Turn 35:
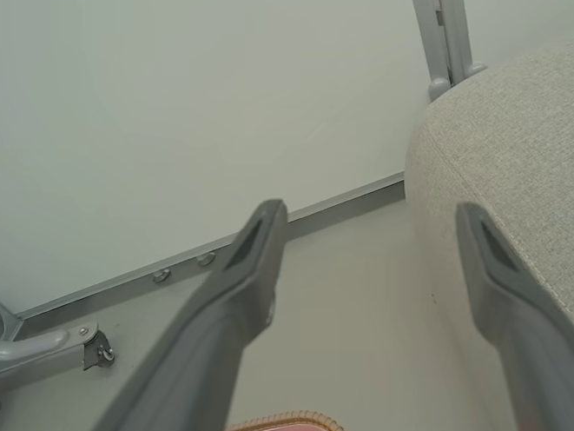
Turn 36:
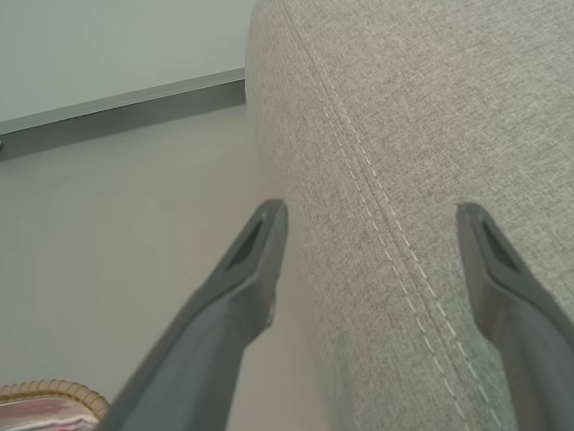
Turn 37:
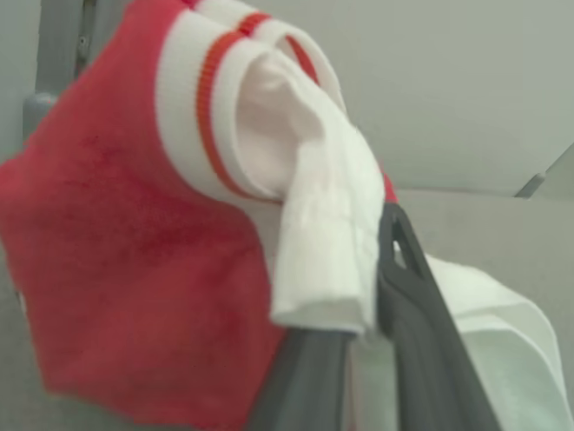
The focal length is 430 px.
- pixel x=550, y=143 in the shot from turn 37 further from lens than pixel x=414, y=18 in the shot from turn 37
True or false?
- True
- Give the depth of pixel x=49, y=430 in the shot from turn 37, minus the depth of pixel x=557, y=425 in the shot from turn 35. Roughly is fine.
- 142 millimetres
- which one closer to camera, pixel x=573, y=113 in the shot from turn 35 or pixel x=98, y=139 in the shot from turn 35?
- Pixel x=573, y=113 in the shot from turn 35
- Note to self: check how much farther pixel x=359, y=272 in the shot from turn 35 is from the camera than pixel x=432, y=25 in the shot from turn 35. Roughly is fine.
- 115 millimetres
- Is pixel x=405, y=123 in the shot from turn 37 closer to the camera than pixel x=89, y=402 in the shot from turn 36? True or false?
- False
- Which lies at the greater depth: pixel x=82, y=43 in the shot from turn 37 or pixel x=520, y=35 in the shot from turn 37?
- Pixel x=520, y=35 in the shot from turn 37
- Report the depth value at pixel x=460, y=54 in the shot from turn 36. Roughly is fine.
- 169 millimetres
